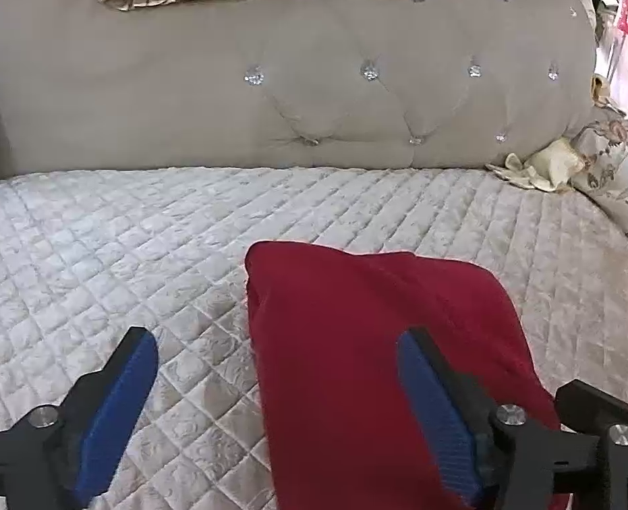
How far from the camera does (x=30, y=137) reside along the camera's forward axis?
0.530 metres

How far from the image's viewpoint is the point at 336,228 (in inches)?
18.40

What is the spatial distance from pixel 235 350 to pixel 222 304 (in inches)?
2.14

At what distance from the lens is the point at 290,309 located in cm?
27.5

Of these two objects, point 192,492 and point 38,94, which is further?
point 38,94

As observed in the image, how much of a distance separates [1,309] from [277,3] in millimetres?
502

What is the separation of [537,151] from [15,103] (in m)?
0.875

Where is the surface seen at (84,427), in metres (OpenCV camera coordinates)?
(-0.044, 0.035, 0.067)

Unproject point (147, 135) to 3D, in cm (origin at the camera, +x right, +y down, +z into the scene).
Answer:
(-24.1, -17.1, 54.7)

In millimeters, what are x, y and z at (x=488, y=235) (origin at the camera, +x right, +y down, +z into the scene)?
(214, -21, 474)

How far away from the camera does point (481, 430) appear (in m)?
0.073

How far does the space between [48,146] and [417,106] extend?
57.3 centimetres

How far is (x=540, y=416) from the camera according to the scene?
0.210m

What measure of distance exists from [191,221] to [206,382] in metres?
0.217

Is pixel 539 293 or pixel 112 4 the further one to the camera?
pixel 112 4

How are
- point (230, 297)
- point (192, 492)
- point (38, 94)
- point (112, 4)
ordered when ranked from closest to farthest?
point (192, 492), point (230, 297), point (112, 4), point (38, 94)

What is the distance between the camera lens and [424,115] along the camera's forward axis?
562mm

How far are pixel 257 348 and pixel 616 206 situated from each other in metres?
0.630

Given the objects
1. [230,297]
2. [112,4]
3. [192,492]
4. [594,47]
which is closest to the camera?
[192,492]

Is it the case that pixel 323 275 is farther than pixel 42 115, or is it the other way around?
pixel 42 115

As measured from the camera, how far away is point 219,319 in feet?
1.153

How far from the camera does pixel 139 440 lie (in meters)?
0.250

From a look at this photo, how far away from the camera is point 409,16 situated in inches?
19.48
